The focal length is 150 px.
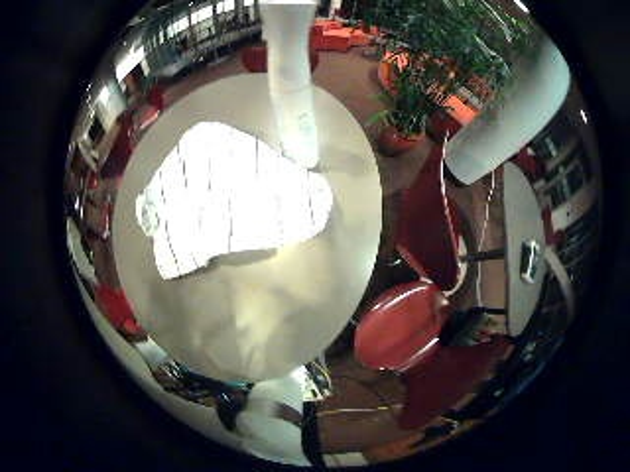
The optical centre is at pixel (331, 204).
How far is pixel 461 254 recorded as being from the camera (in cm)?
104.6

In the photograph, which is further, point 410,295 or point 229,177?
point 410,295

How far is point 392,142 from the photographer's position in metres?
1.192

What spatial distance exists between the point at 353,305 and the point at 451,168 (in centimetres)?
158.1

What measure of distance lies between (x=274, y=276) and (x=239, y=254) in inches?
2.90

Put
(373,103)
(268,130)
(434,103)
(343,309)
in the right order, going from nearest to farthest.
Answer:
1. (343,309)
2. (268,130)
3. (434,103)
4. (373,103)

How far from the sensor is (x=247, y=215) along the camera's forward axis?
0.703 feet

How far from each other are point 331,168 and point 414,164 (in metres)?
1.403

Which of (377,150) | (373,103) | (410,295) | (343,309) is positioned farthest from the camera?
(373,103)

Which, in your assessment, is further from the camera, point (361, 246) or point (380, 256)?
point (380, 256)

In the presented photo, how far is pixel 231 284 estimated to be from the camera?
0.197m

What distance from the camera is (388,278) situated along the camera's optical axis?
854mm

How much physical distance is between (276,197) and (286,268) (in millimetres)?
124

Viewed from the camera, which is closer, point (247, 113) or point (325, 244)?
point (325, 244)

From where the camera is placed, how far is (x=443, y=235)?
31.6cm

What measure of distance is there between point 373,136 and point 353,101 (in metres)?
0.686

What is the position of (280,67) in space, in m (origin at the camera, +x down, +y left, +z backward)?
(-0.139, 0.060, -0.122)

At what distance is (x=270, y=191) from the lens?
251 mm

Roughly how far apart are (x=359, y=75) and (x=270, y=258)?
2.992m

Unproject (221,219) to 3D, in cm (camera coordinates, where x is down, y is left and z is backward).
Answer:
(3.6, 17.4, -18.9)

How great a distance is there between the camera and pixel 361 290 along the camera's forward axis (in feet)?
0.754

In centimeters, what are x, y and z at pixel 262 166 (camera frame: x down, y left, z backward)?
(-5.7, 14.0, -26.4)

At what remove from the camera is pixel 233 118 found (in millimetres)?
334
